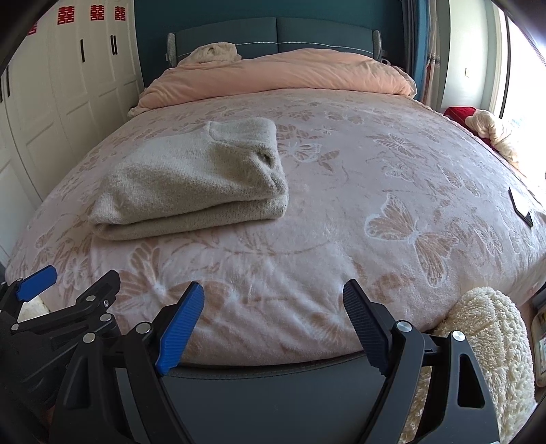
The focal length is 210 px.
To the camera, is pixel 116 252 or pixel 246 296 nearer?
pixel 246 296

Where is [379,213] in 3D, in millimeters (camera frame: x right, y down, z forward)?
(132, -21, 242)

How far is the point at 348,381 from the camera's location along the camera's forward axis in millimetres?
146

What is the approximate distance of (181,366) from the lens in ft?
0.522

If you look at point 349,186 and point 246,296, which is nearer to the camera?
point 246,296

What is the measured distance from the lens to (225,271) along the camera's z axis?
0.635 feet

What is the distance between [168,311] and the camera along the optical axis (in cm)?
8.2

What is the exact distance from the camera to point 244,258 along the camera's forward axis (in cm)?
20.2

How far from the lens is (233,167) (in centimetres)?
23.1

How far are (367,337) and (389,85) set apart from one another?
62.20 inches

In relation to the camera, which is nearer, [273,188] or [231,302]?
[231,302]

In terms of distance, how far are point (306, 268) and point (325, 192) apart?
0.124m

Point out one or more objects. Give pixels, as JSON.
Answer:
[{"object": "phone", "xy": [520, 205]}]

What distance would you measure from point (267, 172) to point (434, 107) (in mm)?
2220

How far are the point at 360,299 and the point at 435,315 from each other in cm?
16.2

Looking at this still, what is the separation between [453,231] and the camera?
0.697ft

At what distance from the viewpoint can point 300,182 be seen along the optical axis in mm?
291

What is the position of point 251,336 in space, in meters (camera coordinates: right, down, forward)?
(-0.020, 0.091, 0.163)
